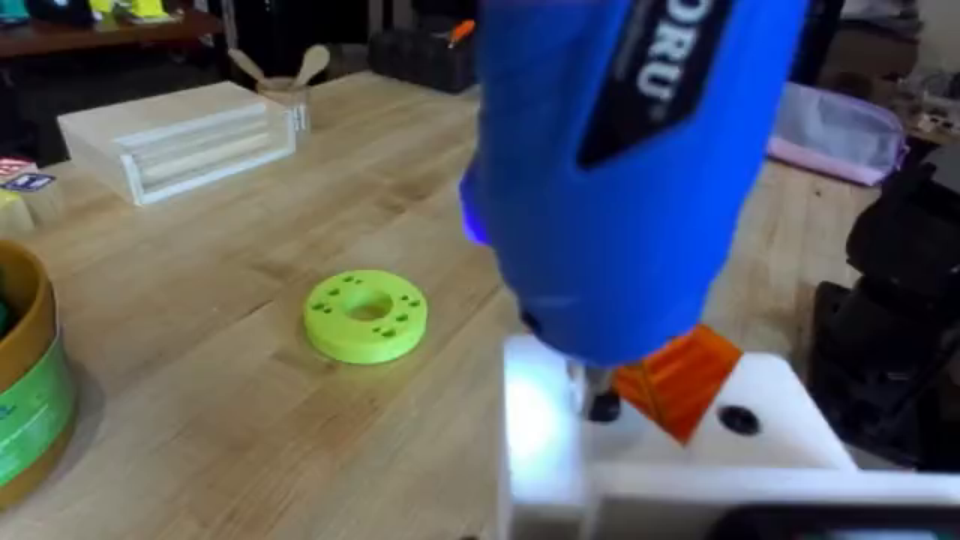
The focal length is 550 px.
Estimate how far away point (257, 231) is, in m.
0.508
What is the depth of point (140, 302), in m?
0.415
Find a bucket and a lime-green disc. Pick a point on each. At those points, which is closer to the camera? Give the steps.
Bucket: at (30, 381), depth ~ 26.6 cm
Lime-green disc: at (365, 314), depth ~ 41.9 cm
Compare the depths: 26.6 < 41.9
Closer to the camera: bucket
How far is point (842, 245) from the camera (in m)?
0.620
